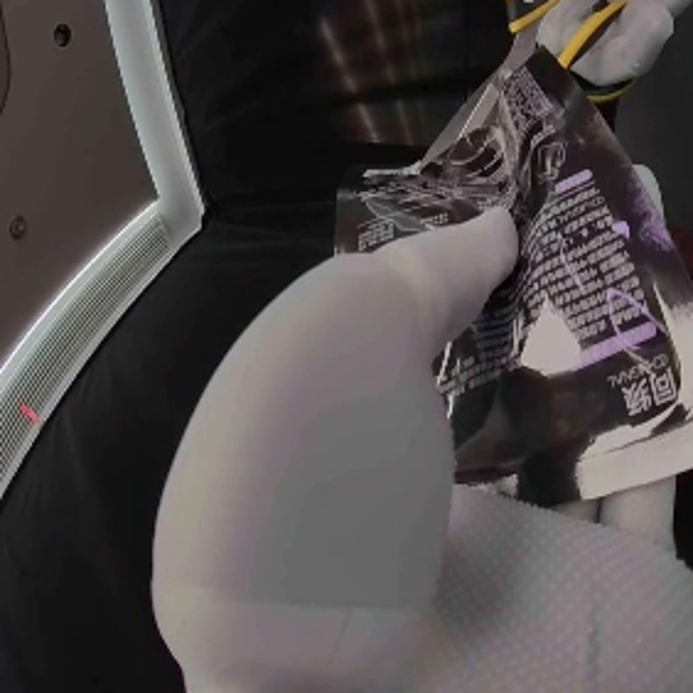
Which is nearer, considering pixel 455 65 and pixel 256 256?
pixel 455 65

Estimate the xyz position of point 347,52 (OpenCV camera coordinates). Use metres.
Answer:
(-0.028, -0.822, 0.994)

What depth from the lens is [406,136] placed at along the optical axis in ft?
3.567

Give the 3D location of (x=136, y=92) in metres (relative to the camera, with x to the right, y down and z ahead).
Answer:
(-0.825, -0.731, 0.993)

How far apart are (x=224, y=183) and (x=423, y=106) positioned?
38.89 inches

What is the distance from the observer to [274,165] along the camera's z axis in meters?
1.352

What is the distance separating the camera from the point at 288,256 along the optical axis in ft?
3.997

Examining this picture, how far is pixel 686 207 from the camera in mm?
244

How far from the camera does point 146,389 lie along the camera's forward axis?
1.037m

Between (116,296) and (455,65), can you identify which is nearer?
(455,65)

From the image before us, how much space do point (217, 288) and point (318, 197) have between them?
1.692 feet

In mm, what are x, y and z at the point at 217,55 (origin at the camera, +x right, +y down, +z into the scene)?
(-563, -918, 1108)

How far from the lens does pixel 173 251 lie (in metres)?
1.463

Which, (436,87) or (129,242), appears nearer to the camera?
(436,87)

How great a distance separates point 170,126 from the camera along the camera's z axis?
1.167 meters

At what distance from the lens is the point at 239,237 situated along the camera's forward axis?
1396 mm

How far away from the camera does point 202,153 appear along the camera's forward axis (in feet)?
4.690

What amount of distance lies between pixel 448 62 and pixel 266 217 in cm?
90.1

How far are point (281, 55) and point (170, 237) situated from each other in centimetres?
82.2

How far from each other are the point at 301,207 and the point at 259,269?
31.7 centimetres

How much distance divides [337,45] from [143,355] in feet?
3.705
